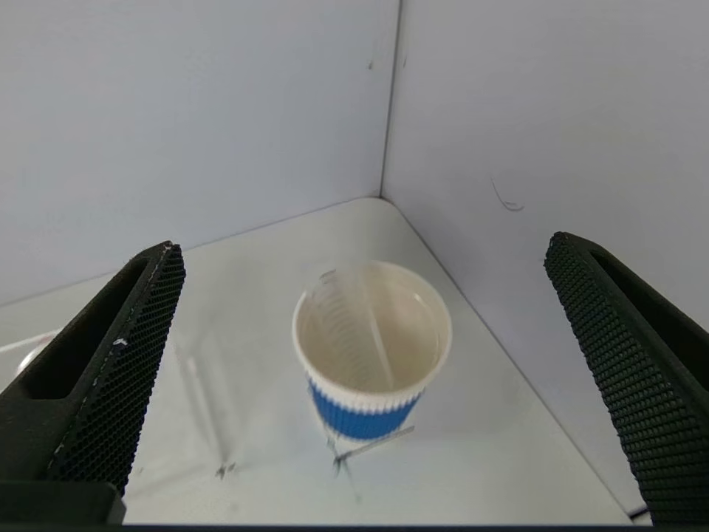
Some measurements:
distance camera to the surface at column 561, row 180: 0.241 m
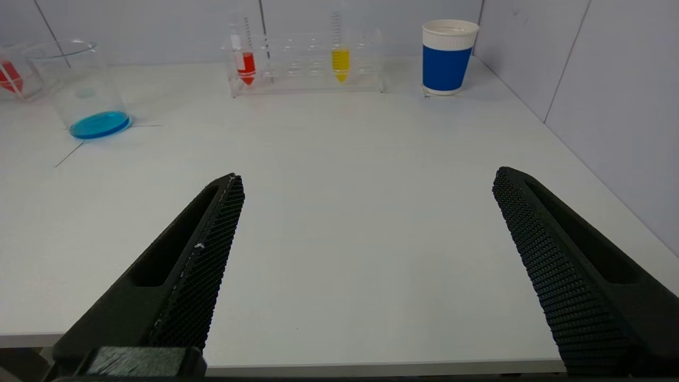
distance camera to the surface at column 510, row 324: 0.231 m
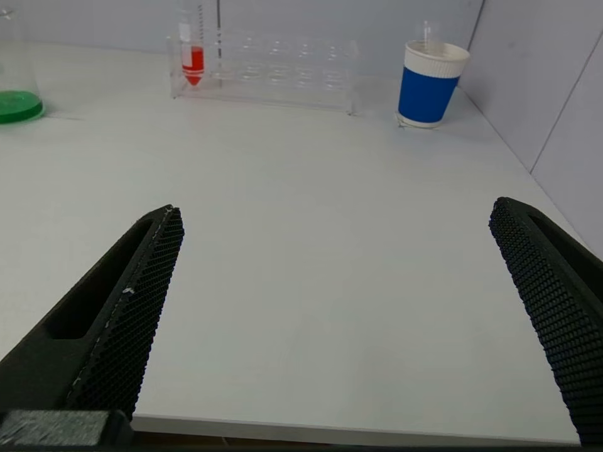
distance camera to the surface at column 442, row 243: 0.347 m
